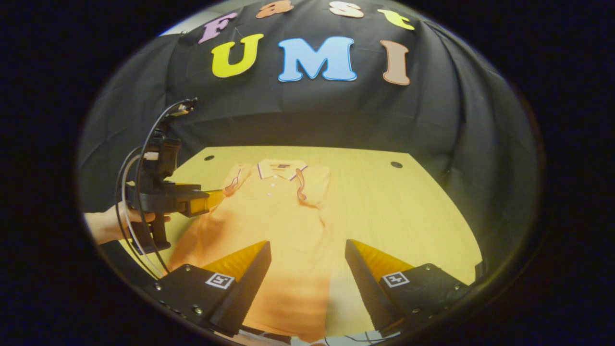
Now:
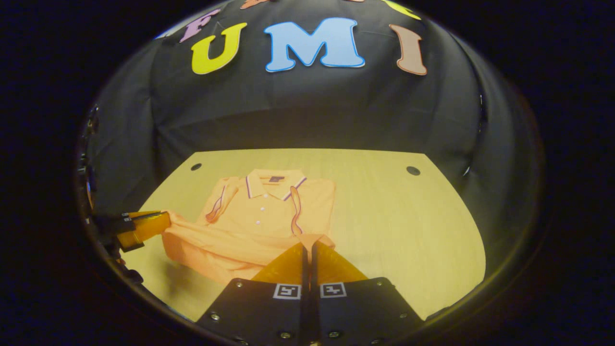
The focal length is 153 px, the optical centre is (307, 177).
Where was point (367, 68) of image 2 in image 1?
[358, 81]
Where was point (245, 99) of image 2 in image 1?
[259, 102]
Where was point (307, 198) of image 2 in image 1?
[309, 178]
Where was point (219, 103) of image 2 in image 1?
[235, 104]
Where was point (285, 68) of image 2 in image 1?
[294, 79]
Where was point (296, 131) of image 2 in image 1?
[299, 132]
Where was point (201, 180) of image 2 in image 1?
[214, 168]
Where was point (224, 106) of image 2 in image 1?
[239, 107]
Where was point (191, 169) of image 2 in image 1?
[204, 159]
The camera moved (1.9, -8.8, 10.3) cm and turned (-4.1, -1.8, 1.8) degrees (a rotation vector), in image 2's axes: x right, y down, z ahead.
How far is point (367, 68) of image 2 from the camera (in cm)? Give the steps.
In image 1: (358, 81)
Lens distortion: too large to triangulate
Depth ≈ 37.4 cm
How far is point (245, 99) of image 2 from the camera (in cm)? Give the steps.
In image 1: (259, 102)
Lens distortion: too large to triangulate
Depth ≈ 48.8 cm
